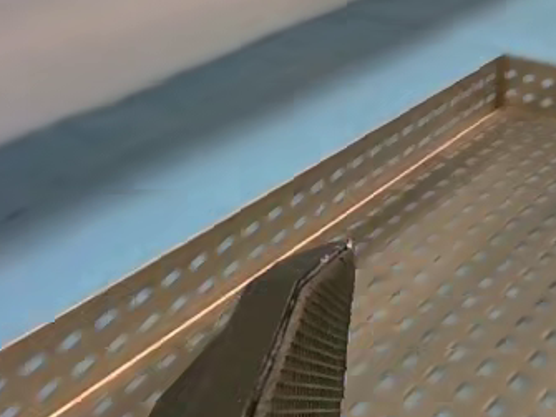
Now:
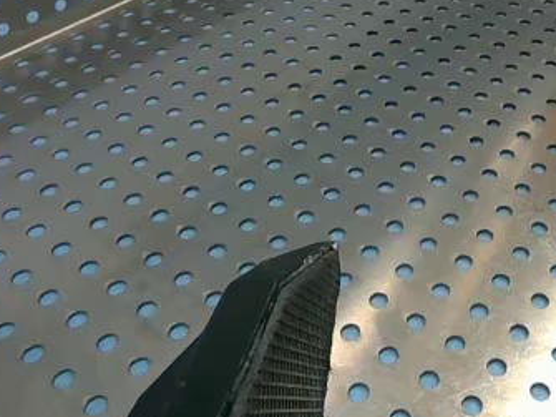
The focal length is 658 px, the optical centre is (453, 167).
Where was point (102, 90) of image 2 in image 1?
hidden
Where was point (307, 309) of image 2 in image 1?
on the gripper
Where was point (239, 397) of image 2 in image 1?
on the gripper
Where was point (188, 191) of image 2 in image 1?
out of view
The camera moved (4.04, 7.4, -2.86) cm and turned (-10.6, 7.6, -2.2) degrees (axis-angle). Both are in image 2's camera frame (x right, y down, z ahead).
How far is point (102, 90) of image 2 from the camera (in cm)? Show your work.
Match in image 1: hidden, so can't triangulate
Depth ≈ 29.8 cm
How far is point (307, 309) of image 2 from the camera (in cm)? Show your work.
Match in image 1: it moves with the camera, so can't triangulate
Depth ≈ 9.1 cm
